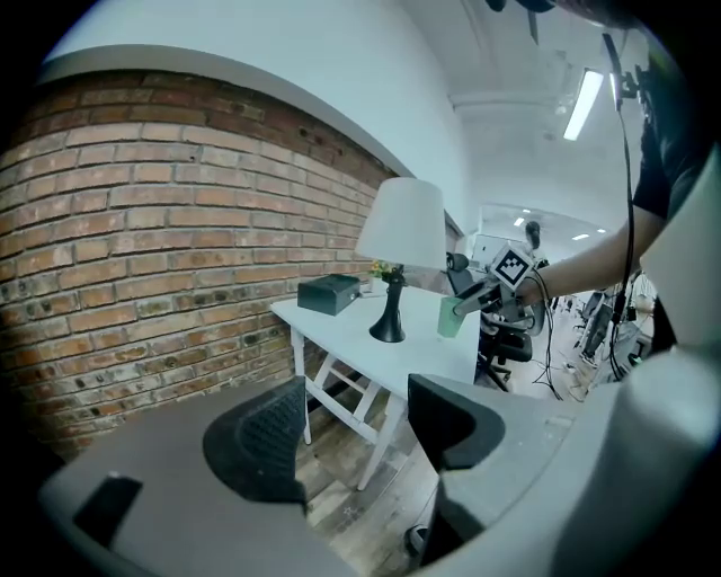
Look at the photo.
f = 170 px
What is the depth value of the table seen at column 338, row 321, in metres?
0.493 m

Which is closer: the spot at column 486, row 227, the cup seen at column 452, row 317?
The cup seen at column 452, row 317

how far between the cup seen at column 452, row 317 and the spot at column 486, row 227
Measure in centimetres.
500.0 cm

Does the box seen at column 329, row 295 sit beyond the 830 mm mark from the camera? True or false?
False

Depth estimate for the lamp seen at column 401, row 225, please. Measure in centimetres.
30.6 cm

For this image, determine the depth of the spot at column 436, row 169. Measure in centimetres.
112.2 cm

